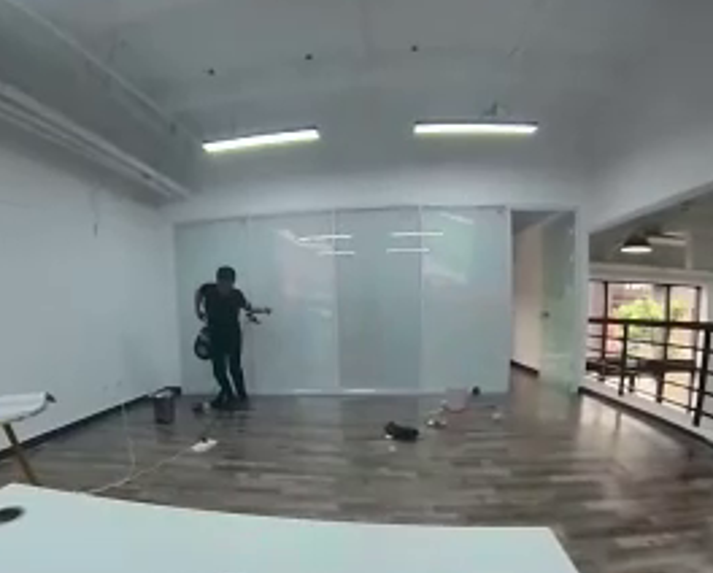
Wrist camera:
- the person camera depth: 12.9 feet
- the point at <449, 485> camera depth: 6.8 feet
